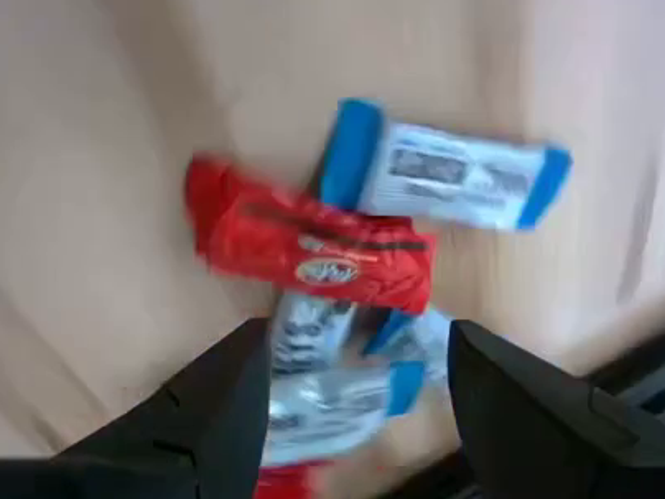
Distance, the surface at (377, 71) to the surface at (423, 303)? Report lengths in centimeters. Straight line: 8.0 centimeters.
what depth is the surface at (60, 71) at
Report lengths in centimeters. Somewhere near 12.5 centimeters.
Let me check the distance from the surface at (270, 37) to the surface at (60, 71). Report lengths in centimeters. It's about 5.3 centimeters.
